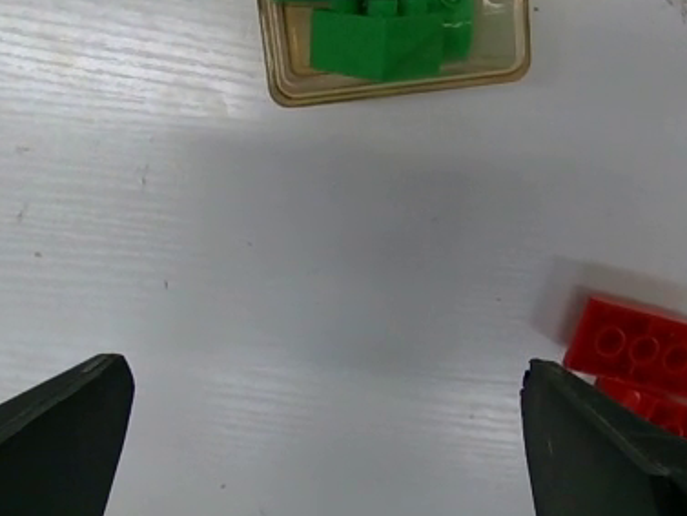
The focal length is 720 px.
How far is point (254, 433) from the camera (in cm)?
31.8
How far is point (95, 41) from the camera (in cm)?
26.5
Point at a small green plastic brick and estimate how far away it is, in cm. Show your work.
Position in the image: (372, 48)
Endpoints: (312, 43), (442, 50)
Span in pixels = √((442 − 312)² + (50 − 43)²) = 130 px
Actual span ≈ 4.2 cm
Distance from the camera = focal length × actual span / span in pixels = 720 × 4.2 / 130 = 23.3 cm
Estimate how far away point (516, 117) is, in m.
0.286
